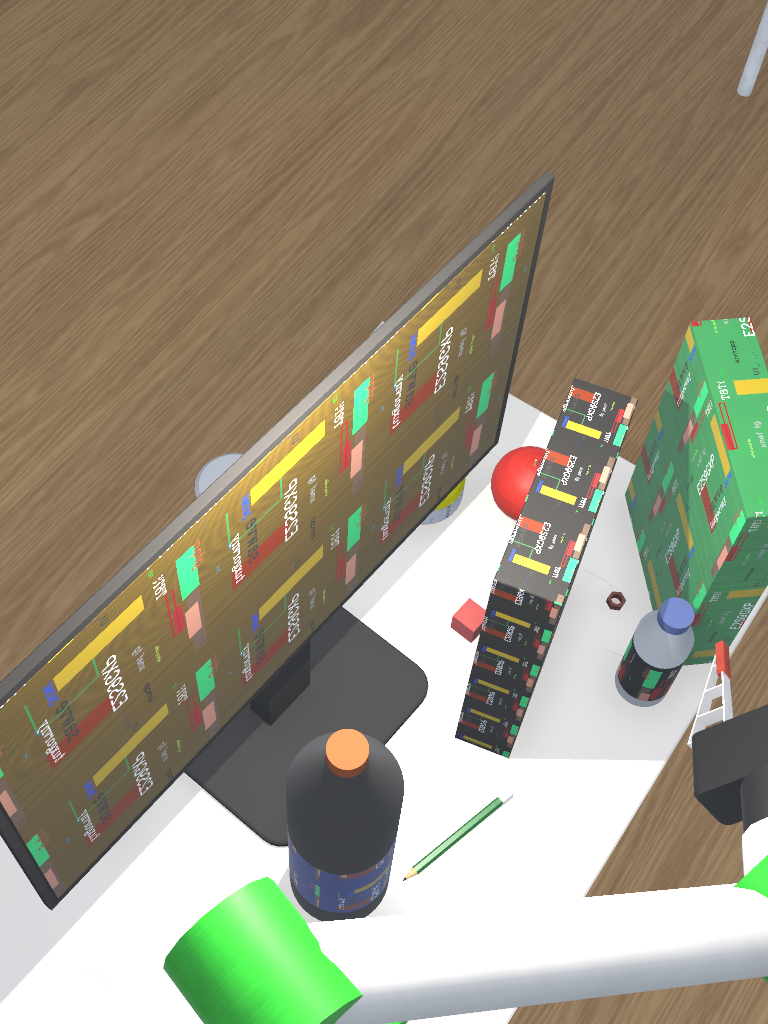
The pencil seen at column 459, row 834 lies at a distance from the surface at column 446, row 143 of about 169 centimetres.
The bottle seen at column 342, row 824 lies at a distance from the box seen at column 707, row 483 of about 43 centimetres.
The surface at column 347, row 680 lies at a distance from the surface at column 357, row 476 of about 33 centimetres.
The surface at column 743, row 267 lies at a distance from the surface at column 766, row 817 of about 167 centimetres.
